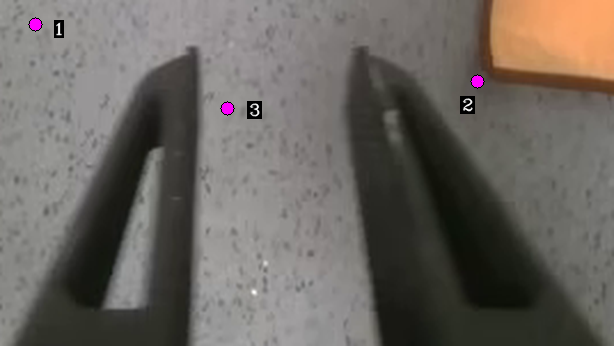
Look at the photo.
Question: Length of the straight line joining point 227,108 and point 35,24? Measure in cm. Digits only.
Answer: 10.7

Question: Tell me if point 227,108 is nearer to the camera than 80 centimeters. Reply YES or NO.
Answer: YES.

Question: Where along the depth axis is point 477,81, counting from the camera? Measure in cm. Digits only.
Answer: 34.6

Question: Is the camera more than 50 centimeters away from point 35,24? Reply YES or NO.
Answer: NO.

